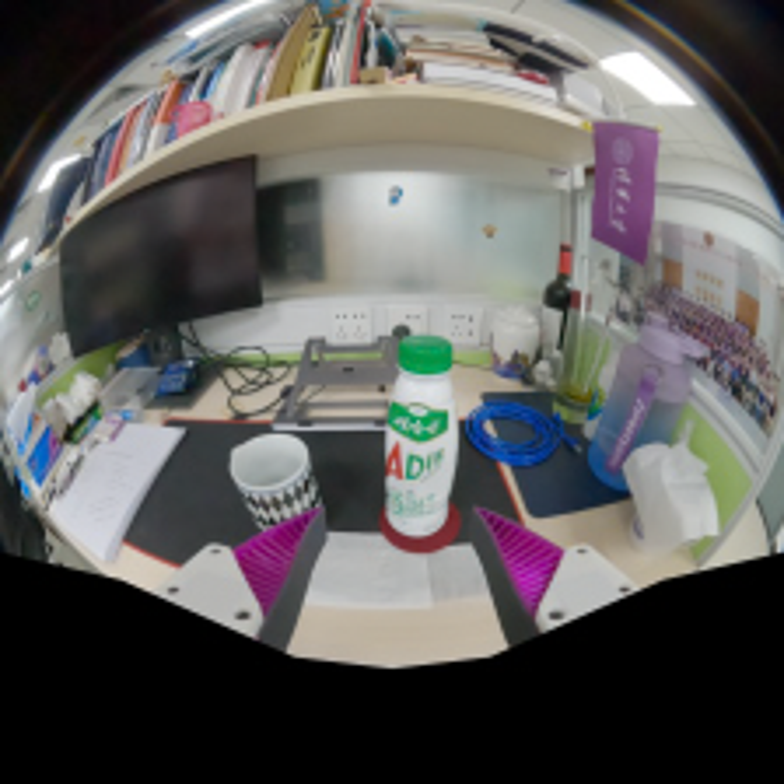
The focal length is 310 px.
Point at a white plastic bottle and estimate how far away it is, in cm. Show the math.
Location: (421, 425)
Edge pixels: (386, 437), (456, 437)
Span in the image = 456 − 386 = 70 px
True span ≈ 5.6 cm
Distance = focal length × true span ÷ span in the image = 310 × 5.6 ÷ 70 = 24.8 cm
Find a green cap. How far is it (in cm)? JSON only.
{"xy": [421, 355], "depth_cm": 21.7}
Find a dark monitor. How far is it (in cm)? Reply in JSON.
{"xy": [180, 250], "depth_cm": 44.6}
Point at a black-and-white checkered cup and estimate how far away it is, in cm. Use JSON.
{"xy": [274, 474], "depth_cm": 30.8}
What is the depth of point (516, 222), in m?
0.552
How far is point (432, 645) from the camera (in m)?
0.189
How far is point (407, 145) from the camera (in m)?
0.467
